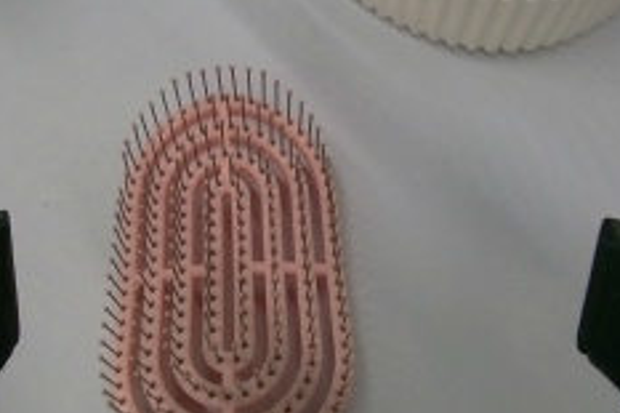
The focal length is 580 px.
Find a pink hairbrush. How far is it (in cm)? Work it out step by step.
Location: (230, 337)
Opposite edges: (115, 287), (344, 287)
Size in pixels = 344 - 115 = 229 px
Physical size ≈ 7.1 cm
Depth = focal length × physical size / size in pixels = 580 × 7.1 / 229 = 18.0 cm
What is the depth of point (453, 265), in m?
0.184
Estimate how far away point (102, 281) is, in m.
0.191
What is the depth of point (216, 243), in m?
0.180
